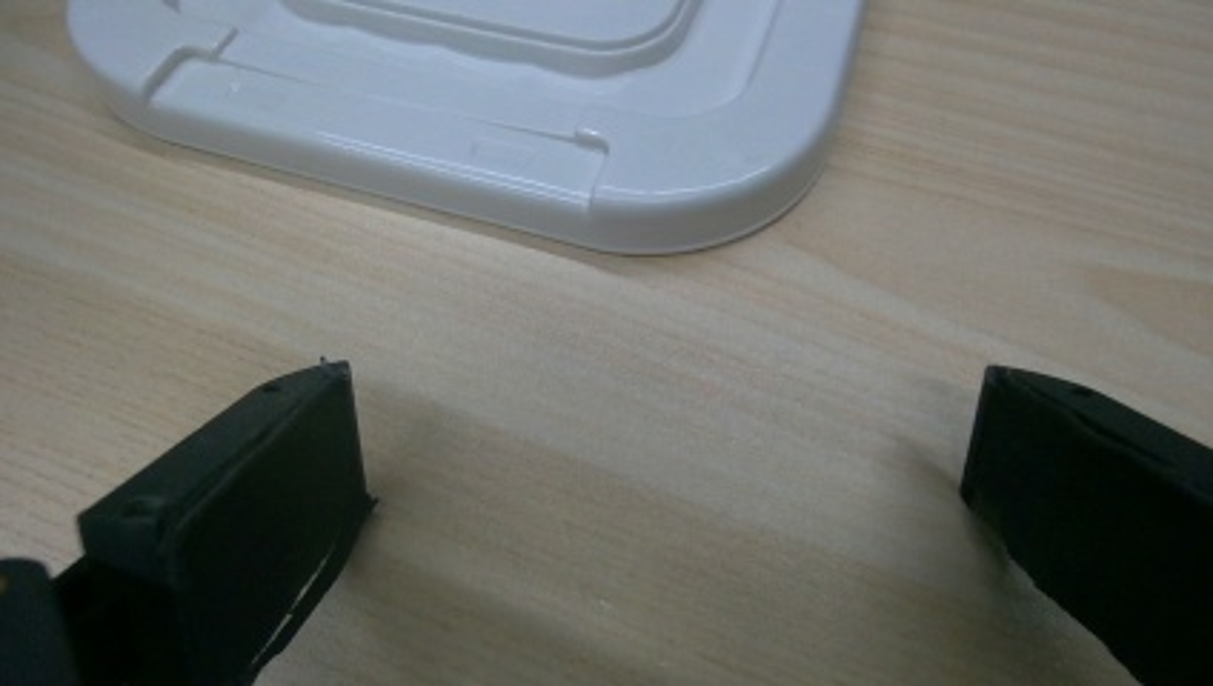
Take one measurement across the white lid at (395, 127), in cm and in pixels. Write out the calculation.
True size: about 14.0 cm
Opposite edges: (135, 127), (828, 127)
Size in the image = 828 - 135 = 693 px
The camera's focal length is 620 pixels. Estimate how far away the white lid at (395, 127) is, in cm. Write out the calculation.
Depth = focal length * true size / size in the image = 620 * 14.0 / 693 = 12.5 cm
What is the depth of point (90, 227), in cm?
12.2
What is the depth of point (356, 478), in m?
0.080
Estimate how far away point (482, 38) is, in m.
0.131
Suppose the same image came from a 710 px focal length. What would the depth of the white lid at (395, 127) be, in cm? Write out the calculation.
Depth = focal length * true size / size in the image = 710 * 14.0 / 693 = 14.3 cm
